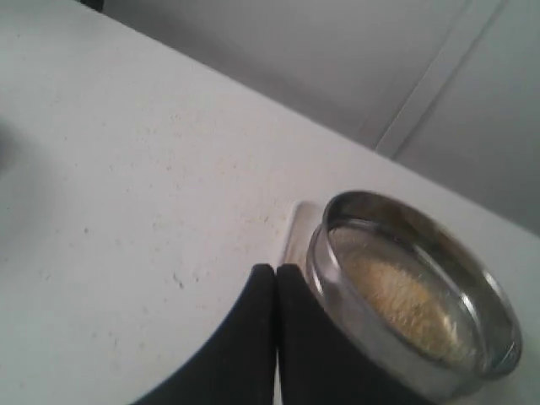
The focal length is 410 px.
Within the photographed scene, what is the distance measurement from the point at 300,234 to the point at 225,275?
117 millimetres

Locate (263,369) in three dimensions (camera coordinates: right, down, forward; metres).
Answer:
(-0.001, 0.030, 0.069)

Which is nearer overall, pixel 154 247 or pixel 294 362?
pixel 294 362

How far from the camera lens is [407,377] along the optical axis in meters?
0.324

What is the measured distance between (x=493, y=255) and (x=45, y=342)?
0.592 m

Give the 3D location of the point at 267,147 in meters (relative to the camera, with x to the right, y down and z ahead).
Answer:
(-0.001, -0.052, 0.585)

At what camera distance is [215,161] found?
19.58 inches

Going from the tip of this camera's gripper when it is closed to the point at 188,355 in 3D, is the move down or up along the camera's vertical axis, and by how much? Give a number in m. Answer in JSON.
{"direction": "down", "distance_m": 0.085}

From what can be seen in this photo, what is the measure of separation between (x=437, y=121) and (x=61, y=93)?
2.588 feet

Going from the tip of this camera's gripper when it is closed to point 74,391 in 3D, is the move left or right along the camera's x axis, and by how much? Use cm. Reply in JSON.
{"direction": "left", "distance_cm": 11.2}

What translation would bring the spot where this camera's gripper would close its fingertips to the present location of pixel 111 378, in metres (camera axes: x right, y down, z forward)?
(-0.096, 0.085, 0.132)

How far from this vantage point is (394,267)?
441 mm

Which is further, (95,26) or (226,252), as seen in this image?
(95,26)

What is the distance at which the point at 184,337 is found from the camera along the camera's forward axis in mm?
296

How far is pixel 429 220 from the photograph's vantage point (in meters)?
0.477

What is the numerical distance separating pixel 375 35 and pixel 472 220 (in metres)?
0.455

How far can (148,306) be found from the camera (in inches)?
11.88

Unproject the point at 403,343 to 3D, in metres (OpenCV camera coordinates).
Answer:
(0.100, 0.118, 0.309)

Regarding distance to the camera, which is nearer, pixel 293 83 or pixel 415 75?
pixel 415 75

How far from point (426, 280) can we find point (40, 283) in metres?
0.374

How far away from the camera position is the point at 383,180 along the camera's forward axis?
2.166ft

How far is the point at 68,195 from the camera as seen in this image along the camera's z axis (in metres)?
0.353

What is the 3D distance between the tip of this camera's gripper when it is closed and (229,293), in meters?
0.236

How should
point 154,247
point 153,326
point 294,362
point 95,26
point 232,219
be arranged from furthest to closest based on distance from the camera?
point 95,26 > point 232,219 > point 154,247 > point 153,326 > point 294,362

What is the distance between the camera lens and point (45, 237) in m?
0.310

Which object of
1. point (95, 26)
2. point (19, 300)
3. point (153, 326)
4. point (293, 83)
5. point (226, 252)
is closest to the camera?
point (19, 300)

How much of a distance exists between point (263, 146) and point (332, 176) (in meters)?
0.110
